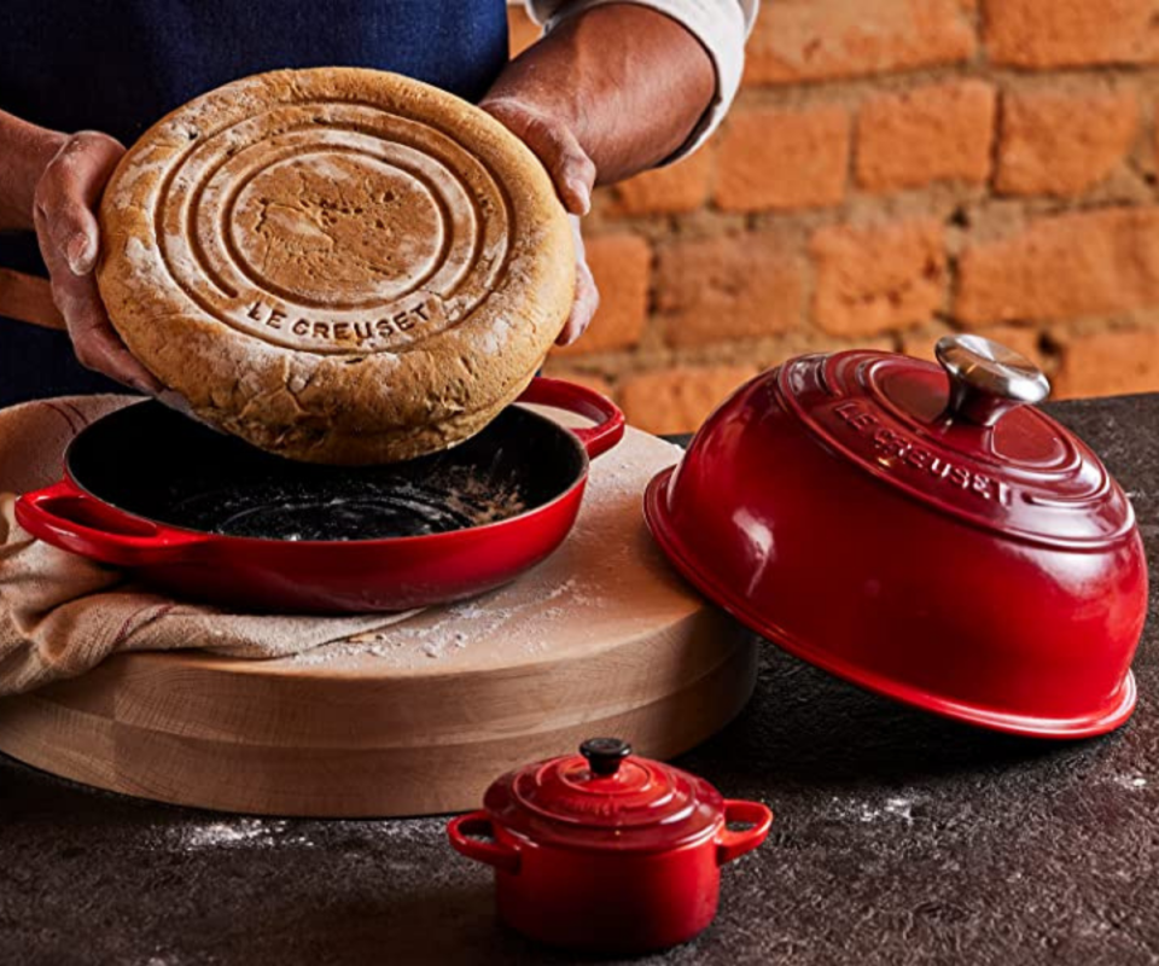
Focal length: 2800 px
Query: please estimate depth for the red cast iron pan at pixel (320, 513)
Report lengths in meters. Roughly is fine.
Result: 1.40 m
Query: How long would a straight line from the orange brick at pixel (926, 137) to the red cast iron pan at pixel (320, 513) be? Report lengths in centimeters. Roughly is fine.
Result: 118 cm
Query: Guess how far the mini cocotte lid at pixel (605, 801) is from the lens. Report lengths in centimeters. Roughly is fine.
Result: 115 cm
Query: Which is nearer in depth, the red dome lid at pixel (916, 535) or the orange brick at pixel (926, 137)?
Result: the red dome lid
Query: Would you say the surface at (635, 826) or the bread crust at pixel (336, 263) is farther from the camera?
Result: the bread crust at pixel (336, 263)
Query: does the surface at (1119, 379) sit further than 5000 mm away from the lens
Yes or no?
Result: no
